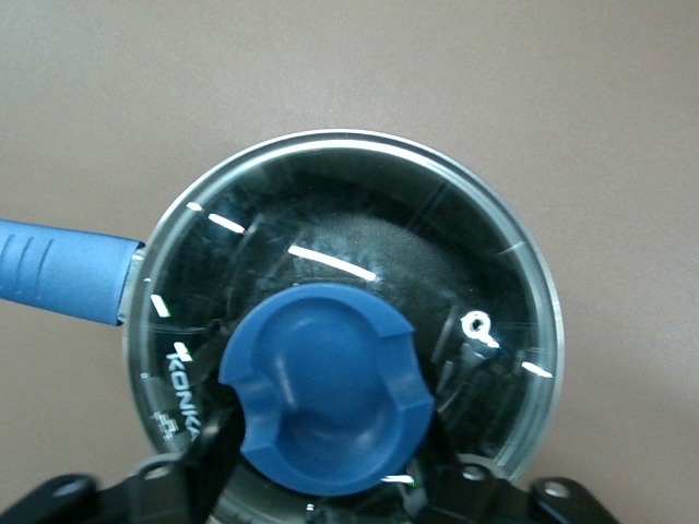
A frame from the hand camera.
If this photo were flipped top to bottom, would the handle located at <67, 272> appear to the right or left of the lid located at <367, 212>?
left

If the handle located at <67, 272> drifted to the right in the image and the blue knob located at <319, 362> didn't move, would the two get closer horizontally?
yes

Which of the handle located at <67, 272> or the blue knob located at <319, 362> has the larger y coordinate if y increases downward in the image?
the blue knob

